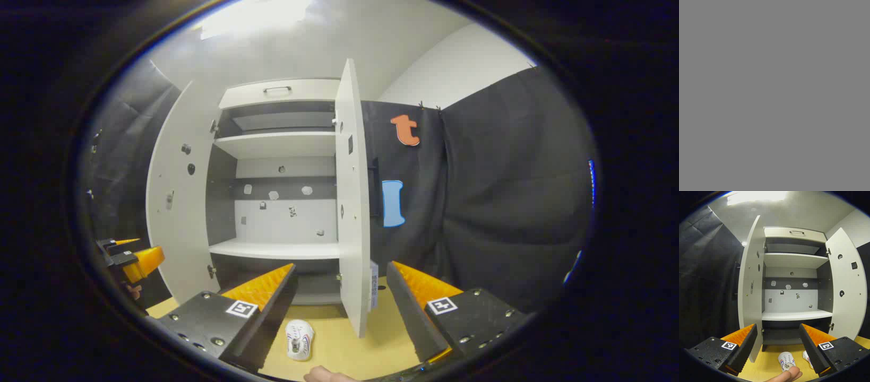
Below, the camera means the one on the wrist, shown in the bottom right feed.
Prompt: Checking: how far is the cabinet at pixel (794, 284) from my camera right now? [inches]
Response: 27.8 inches

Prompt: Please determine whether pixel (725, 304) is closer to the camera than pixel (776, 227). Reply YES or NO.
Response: NO

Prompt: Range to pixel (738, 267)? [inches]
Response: 40.8 inches

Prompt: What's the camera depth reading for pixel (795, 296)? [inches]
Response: 27.5 inches

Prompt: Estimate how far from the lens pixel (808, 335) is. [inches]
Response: 3.7 inches

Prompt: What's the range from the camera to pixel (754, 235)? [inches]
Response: 10.4 inches

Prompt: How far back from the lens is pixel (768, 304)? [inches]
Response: 27.6 inches

